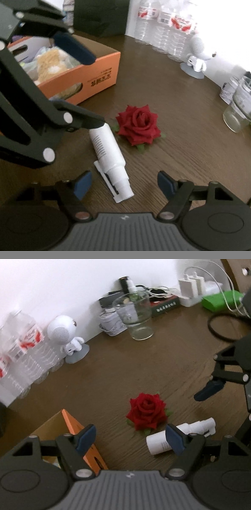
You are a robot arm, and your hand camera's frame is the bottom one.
The camera's distance to the bottle at (158, 442) comes out to 0.192 metres.
Seen from the camera, the point at (51, 309) lies at a depth of 0.376 metres.
The point at (89, 478) is at a depth of 0.054 metres.
Checking the point at (240, 361) against the point at (177, 404), the farther from the camera turns out to be the point at (177, 404).
Measured from the camera, the point at (170, 289) is 0.458 metres away.
Along the camera's viewing axis, the point at (153, 277) is 0.452 metres out.
